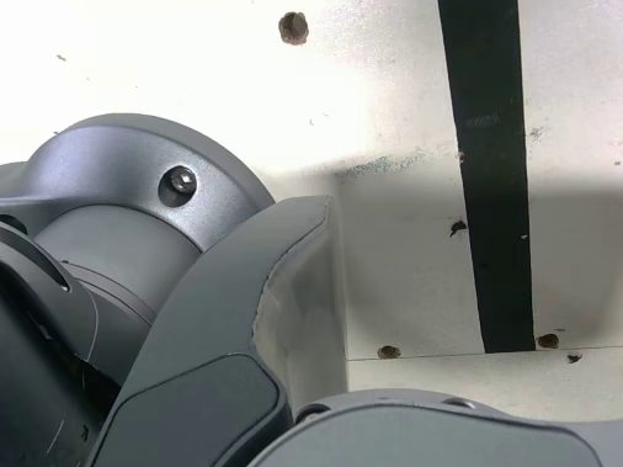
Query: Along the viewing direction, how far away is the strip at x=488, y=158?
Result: 14.9 cm, roughly.
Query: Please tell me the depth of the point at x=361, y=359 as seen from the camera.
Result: 21.2 cm from the camera.
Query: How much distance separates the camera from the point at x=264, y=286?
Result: The camera is 8.7 cm from the point at x=264, y=286.
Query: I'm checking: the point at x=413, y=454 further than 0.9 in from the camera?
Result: Yes
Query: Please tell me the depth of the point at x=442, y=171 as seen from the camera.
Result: That's 15.5 cm.
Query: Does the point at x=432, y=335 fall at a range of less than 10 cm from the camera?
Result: No
